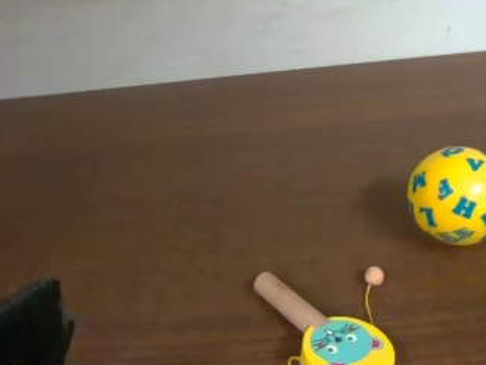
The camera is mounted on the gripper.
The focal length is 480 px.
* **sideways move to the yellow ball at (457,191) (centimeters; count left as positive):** -9.8
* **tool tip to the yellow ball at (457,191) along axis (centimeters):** 18.1
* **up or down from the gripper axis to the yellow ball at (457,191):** down
